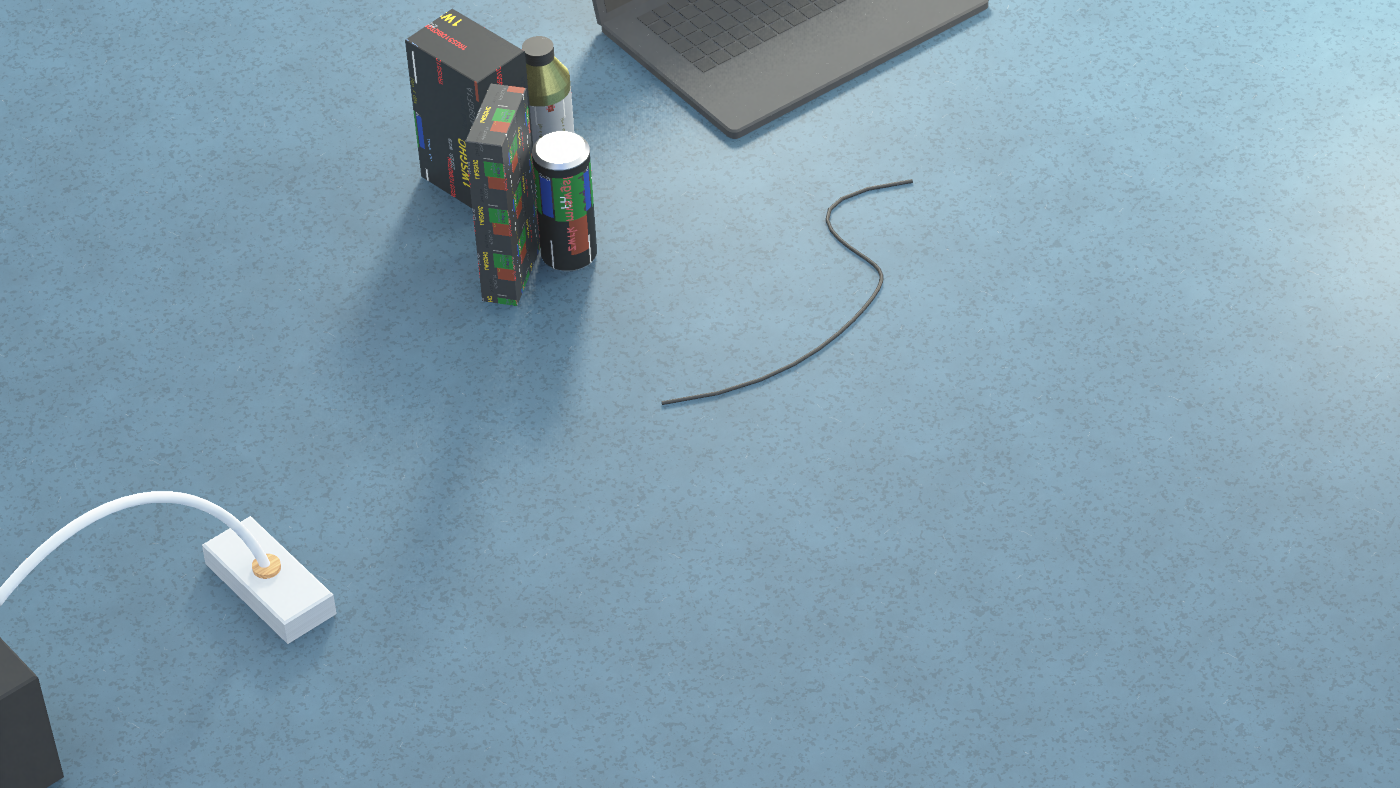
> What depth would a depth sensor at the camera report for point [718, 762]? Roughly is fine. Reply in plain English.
I'd estimate 281cm.
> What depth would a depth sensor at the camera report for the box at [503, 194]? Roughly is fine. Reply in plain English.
I'd estimate 311cm.
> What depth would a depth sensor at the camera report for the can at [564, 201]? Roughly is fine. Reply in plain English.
I'd estimate 317cm.
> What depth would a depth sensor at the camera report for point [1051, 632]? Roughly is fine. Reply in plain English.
I'd estimate 290cm.
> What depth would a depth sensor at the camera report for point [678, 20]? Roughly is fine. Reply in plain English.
I'd estimate 348cm.
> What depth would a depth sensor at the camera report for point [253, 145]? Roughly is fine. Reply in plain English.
I'd estimate 338cm.
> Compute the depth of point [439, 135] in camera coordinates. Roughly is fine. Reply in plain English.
About 327cm.
